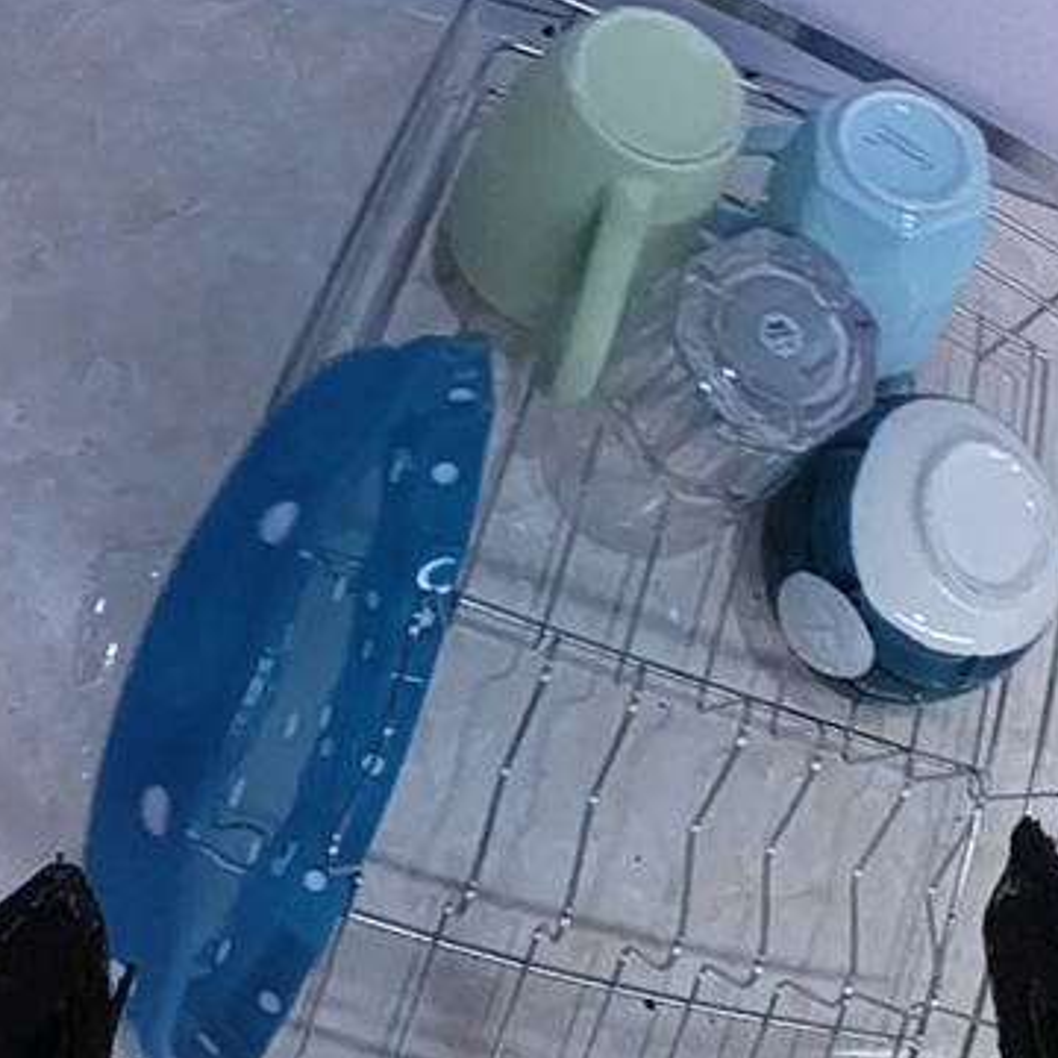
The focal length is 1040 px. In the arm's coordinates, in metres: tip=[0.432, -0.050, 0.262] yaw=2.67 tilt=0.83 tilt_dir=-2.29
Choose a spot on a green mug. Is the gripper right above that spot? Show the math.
Green mug: pixel (598, 166)
Going straight down, the gripper lands at: (347, 812)
Offset right in the image ≈ 0.054 m
Offset up in the image ≈ 0.176 m
Image right, in the arm's axes = (cos(yaw), sin(yaw)) = (cos(2.67), sin(2.67)) = (-0.891, 0.454)
Image up, in the arm's axes = (-sin(yaw), cos(yaw)) = (-0.454, -0.891)
Move = offset right × image right + offset up × image up = 0.054 × (-0.891, 0.454) + 0.176 × (-0.454, -0.891) = (-0.128, -0.132) m
Goal = tip + move = (0.432, -0.050) + (-0.128, -0.132) = (0.304, -0.182) m
Distance to move = √((-0.128)² + (-0.132)²) = 0.184 m
Lined up (within 0.02 m)? 0.184 ≥ 0.02, so no
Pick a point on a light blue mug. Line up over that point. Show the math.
Light blue mug: pixel (886, 174)
Going straight down, the gripper lands at: (347, 812)
Offset right in the image ≈ 0.144 m
Offset up in the image ≈ 0.182 m
Image right, in the arm's axes = (cos(yaw), sin(yaw)) = (cos(2.67), sin(2.67)) = (-0.891, 0.454)
Image up, in the arm's axes = (-sin(yaw), cos(yaw)) = (-0.454, -0.891)
Move = offset right × image right + offset up × image up = 0.144 × (-0.891, 0.454) + 0.182 × (-0.454, -0.891) = (-0.211, -0.097) m
Goal = tip + move = (0.432, -0.050) + (-0.211, -0.097) = (0.221, -0.147) m
Distance to move = √((-0.211)² + (-0.097)²) = 0.232 m
Lined up already (within 0.02 m)? 0.232 ≥ 0.02, so no
